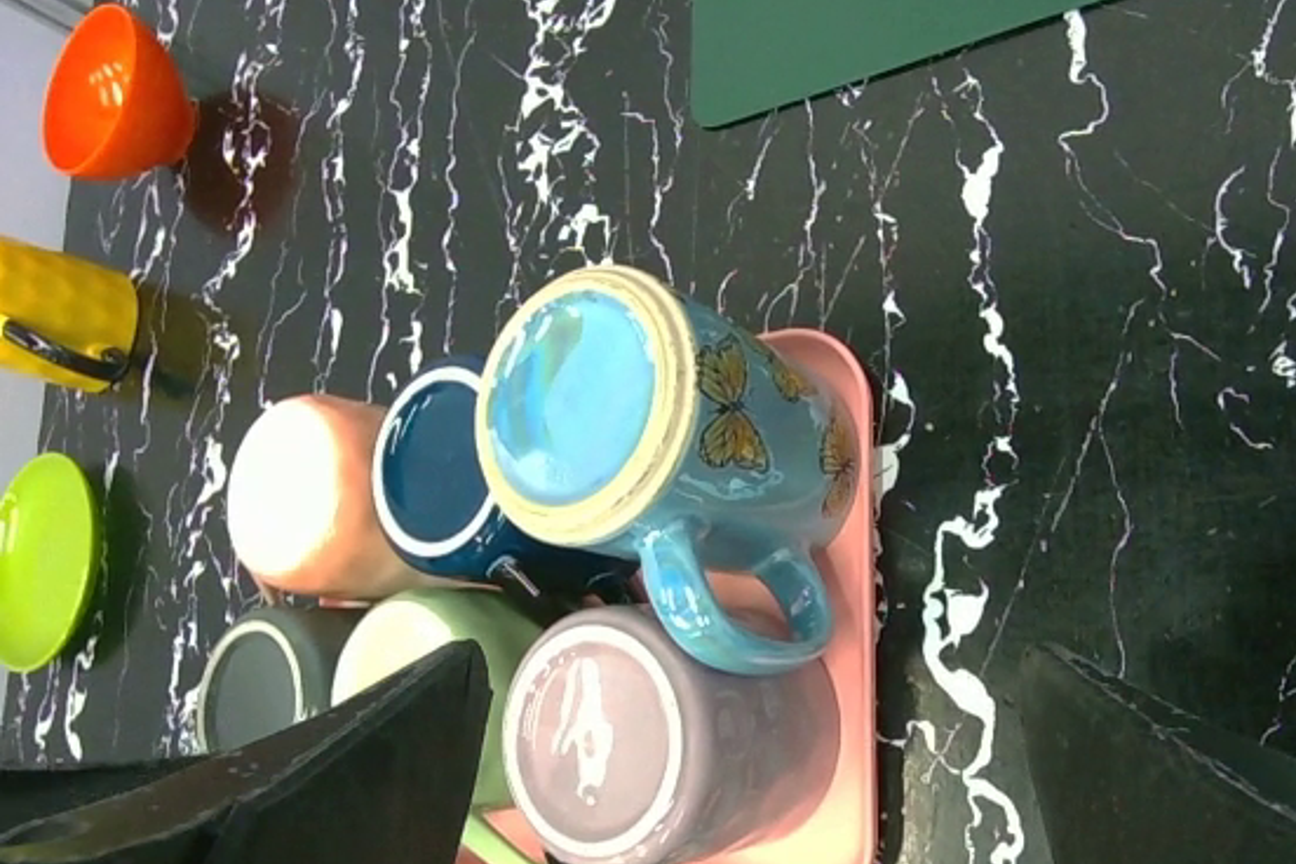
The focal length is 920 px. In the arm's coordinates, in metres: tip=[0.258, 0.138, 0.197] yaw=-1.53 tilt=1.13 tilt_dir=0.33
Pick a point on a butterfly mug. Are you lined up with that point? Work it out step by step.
Butterfly mug: pixel (644, 433)
Spot straight below the gripper: (1041, 687)
Offset right in the image: about -0.072 m
Offset up in the image: about 0.067 m
Image right, in the arm's axes = (cos(yaw), sin(yaw)) = (cos(-1.53), sin(-1.53)) = (0.041, -0.999)
Image up, in the arm's axes = (-sin(yaw), cos(yaw)) = (0.999, 0.041)
Move = offset right * image right + offset up * image up = -0.072 * (0.041, -0.999) + 0.067 * (0.999, 0.041) = (0.064, 0.075) m
Goal = tip + move = (0.258, 0.138) + (0.064, 0.075) = (0.322, 0.213) m
Length of the move = sqrt(0.064^2 + 0.075^2) = 0.099 m
Lined up (within 0.02 m)? 0.099 >= 0.02, so no
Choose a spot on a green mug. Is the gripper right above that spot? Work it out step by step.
Green mug: pixel (409, 625)
Spot straight below the gripper: (1041, 687)
Offset right in the image: about -0.195 m
Offset up in the image: about 0.023 m
Image right, in the arm's axes = (cos(yaw), sin(yaw)) = (cos(-1.53), sin(-1.53)) = (0.041, -0.999)
Image up, in the arm's axes = (-sin(yaw), cos(yaw)) = (0.999, 0.041)
Move = offset right * image right + offset up * image up = -0.195 * (0.041, -0.999) + 0.023 * (0.999, 0.041) = (0.015, 0.196) m
Goal = tip + move = (0.258, 0.138) + (0.015, 0.196) = (0.273, 0.334) m
Length of the move = sqrt(0.015^2 + 0.196^2) = 0.197 m
Lined up (within 0.02 m)? 0.197 >= 0.02, so no
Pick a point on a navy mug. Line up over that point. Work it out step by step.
Navy mug: pixel (447, 527)
Spot straight below the gripper: (1041, 687)
Offset right in the image: about -0.182 m
Offset up in the image: about 0.058 m
Image right, in the arm's axes = (cos(yaw), sin(yaw)) = (cos(-1.53), sin(-1.53)) = (0.041, -0.999)
Image up, in the arm's axes = (-sin(yaw), cos(yaw)) = (0.999, 0.041)
Move = offset right * image right + offset up * image up = -0.182 * (0.041, -0.999) + 0.058 * (0.999, 0.041) = (0.050, 0.184) m
Goal = tip + move = (0.258, 0.138) + (0.050, 0.184) = (0.308, 0.322) m
Length of the move = sqrt(0.050^2 + 0.184^2) = 0.191 m
Lined up to begin with (within 0.02 m)? 0.191 >= 0.02, so no
